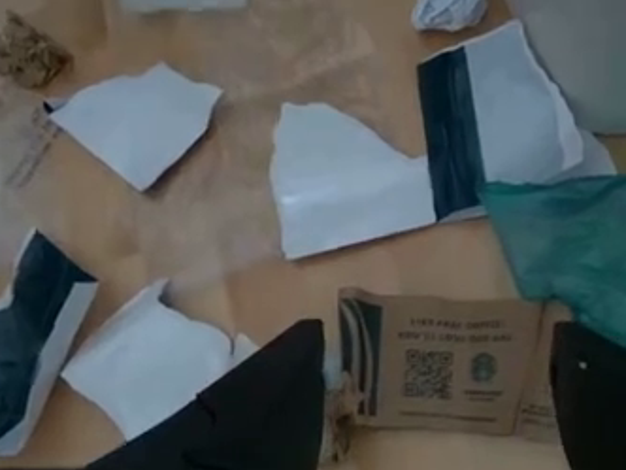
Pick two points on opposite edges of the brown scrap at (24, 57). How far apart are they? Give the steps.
Real size ~ 3.5 cm
Edges: (11, 78), (42, 33)
Size in pixels = sqrt((42 - 11)**2 + (78 - 33)**2) = 55 px
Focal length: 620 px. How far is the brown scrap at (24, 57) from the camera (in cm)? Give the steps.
Distance = focal length * real size / size in pixels = 620 * 3.5 / 55 = 39.5 cm
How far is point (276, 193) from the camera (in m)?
0.33
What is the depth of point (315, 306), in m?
0.31
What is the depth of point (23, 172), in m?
0.38
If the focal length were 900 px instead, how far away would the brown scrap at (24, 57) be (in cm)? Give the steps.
Distance = focal length * real size / size in pixels = 900 * 3.5 / 55 = 57.3 cm
